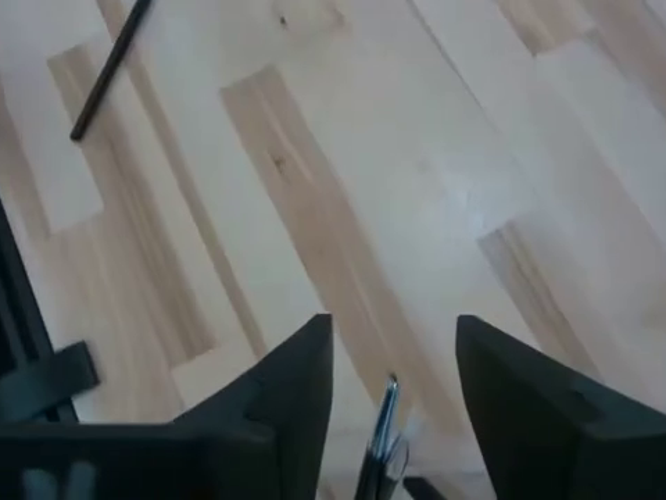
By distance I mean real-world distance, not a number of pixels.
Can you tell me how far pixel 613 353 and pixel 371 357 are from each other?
12.5cm

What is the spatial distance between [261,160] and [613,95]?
8.25 inches

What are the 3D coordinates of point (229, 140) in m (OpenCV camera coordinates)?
(-0.061, -0.064, 0.270)

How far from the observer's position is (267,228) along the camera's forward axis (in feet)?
0.840

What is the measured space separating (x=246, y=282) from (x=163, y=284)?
0.153 feet

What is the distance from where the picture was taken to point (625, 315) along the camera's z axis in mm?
229

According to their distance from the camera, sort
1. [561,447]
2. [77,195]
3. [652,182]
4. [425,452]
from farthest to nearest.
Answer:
[77,195], [652,182], [425,452], [561,447]

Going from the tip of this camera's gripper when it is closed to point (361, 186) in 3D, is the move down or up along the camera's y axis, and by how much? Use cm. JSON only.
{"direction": "up", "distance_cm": 5.5}

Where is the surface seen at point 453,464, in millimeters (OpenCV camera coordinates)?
(60, 106, 220)

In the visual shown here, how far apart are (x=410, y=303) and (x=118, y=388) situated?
0.528 feet

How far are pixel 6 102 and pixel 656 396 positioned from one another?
0.409 meters

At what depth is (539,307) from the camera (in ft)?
0.766

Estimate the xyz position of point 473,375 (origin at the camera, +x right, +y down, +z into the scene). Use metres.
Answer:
(0.029, 0.026, 0.092)

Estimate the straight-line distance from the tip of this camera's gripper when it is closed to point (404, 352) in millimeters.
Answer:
132

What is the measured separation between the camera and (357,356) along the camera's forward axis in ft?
0.775

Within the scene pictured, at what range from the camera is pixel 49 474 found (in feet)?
0.126

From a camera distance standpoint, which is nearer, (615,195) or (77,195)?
(615,195)

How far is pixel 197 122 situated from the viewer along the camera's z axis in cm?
27.5

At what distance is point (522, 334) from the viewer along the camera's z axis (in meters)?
0.231

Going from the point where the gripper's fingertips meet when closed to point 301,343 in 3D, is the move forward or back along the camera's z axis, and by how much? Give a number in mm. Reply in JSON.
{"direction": "back", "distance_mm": 19}

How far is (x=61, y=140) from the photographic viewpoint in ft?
0.917

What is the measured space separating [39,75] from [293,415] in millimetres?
317

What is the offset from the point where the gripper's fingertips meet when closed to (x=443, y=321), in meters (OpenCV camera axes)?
(0.043, 0.018, 0.128)

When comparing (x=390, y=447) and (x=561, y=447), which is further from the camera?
(x=390, y=447)

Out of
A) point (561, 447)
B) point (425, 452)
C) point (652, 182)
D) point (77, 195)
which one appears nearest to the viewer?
point (561, 447)

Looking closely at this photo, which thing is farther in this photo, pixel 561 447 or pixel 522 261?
pixel 522 261

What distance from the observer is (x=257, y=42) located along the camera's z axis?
284mm
